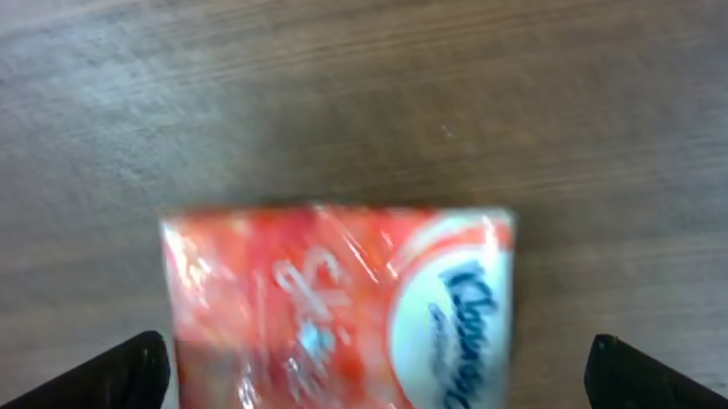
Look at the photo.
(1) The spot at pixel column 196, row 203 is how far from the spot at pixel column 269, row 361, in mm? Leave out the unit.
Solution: 53
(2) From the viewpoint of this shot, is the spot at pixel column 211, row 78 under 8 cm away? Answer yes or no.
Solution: no
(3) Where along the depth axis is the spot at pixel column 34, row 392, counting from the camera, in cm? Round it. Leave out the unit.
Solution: 7
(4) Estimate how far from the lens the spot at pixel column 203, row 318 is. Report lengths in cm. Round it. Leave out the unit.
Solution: 9
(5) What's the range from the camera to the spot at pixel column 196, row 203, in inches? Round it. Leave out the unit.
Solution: 5
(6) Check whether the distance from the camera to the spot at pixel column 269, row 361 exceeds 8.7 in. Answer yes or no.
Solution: no
